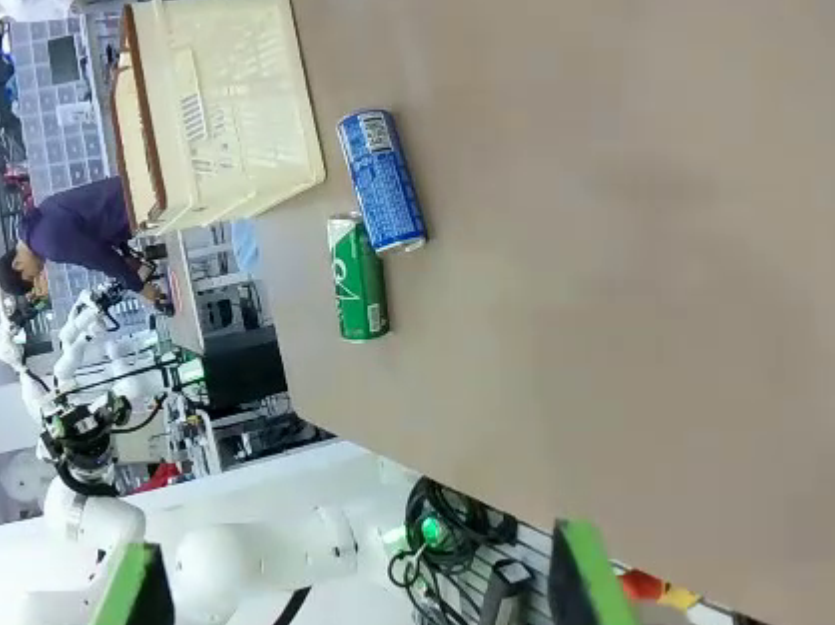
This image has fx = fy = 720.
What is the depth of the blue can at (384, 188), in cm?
65.6
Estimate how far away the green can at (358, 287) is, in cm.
73.7
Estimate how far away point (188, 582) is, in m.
0.898
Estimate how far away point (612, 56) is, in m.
0.361
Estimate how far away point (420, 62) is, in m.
0.572
